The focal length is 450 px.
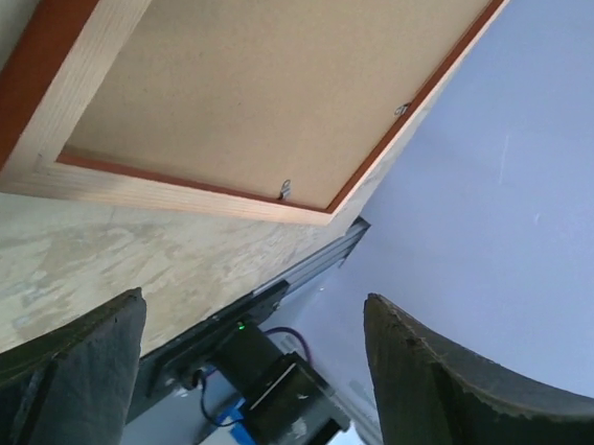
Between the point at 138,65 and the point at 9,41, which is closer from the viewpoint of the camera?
the point at 9,41

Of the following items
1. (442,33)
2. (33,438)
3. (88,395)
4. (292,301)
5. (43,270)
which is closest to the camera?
(33,438)

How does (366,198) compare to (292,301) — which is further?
(292,301)

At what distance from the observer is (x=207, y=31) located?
15.9 centimetres

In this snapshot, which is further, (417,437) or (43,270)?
(43,270)

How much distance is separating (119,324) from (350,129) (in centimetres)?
24.8

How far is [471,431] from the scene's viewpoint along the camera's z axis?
0.070 metres

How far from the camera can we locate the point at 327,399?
427mm

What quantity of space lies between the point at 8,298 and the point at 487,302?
57.8 cm

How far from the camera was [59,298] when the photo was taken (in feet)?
0.708

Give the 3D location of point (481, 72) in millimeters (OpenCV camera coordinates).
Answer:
(219, -179, 543)

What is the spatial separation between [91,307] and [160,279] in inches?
2.00

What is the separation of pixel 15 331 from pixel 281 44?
0.599 ft

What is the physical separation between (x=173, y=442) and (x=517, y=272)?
0.577 m

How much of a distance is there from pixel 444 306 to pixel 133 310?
1.945ft

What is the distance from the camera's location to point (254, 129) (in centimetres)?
22.9

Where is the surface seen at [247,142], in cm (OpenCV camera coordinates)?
(-2.6, -4.1, 23.2)

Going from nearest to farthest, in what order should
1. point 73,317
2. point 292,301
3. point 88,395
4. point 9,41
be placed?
1. point 88,395
2. point 9,41
3. point 73,317
4. point 292,301

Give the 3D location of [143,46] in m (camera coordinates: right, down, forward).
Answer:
(-0.049, -0.057, 0.142)

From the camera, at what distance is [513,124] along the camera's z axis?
0.539 metres

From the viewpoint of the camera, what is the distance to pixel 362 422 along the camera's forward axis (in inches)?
31.00

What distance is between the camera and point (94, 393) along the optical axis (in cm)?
10.1

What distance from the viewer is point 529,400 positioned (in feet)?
0.219
